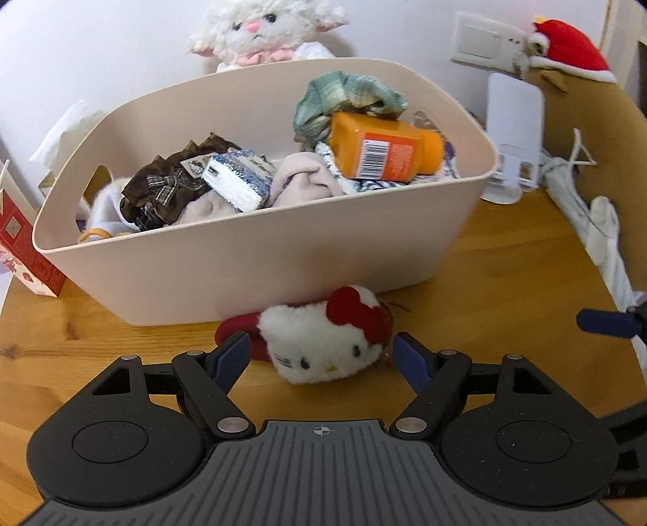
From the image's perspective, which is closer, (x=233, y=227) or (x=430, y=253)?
(x=233, y=227)

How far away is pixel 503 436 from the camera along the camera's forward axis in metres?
0.052

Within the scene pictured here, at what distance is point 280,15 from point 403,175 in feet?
0.939

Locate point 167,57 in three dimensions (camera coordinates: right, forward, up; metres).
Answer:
(-0.232, 0.308, 0.310)

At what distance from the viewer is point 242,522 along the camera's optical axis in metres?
0.035

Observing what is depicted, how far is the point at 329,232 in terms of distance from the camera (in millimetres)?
146

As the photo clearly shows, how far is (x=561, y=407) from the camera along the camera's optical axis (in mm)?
56

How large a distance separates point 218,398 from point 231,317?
0.134 metres

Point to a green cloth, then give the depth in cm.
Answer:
(347,95), 18.9 cm

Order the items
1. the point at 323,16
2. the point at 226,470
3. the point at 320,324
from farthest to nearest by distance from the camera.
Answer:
the point at 323,16 → the point at 320,324 → the point at 226,470

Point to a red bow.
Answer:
[345, 307]

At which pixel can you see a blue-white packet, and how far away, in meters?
(238,180), 0.182 meters

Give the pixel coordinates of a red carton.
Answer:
(24, 251)

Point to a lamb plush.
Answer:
(263, 28)

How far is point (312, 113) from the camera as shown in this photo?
205mm

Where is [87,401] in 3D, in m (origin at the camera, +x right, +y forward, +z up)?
(-0.065, 0.057, -0.036)

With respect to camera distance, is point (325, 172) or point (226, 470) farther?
point (325, 172)

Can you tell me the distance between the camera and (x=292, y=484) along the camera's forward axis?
0.147ft

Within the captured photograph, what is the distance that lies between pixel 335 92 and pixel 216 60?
0.262m

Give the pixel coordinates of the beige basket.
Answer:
(263, 259)

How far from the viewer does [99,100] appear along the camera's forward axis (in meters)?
0.345

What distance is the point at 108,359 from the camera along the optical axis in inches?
8.52

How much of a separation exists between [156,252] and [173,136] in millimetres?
203
